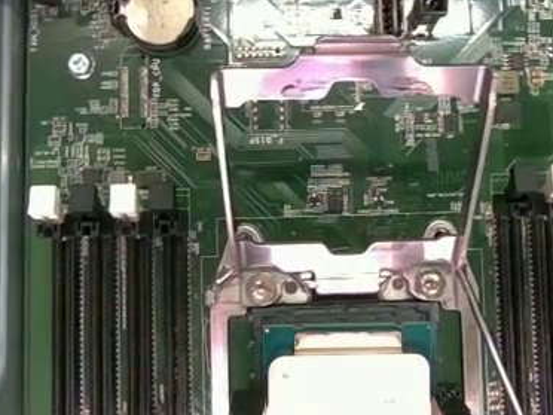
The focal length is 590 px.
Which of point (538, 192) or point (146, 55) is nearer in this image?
point (538, 192)

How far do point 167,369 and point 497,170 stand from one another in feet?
0.357

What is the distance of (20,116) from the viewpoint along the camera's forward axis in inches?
6.77

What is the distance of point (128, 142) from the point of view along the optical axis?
0.172m

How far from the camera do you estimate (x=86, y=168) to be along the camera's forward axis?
17.2 cm

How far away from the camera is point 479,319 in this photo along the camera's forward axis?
0.505ft

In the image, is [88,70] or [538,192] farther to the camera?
[88,70]

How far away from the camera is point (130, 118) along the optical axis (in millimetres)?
172

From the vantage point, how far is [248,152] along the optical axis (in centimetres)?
17.0

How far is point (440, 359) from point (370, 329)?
0.078ft

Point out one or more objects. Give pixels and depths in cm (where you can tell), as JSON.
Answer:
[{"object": "coin battery", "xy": [158, 11], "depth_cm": 16.6}, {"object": "thin wire locking lever", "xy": [497, 366]}, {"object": "cpu cover", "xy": [356, 66]}]

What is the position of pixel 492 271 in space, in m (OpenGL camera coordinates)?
(0.061, -0.018, -0.165)

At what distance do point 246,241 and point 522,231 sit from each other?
3.07 inches

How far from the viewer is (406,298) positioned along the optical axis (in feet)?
0.534

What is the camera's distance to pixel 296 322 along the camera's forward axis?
6.25 inches

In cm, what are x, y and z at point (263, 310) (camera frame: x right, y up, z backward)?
(-0.3, -2.8, -16.3)

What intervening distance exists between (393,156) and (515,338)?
0.061 metres
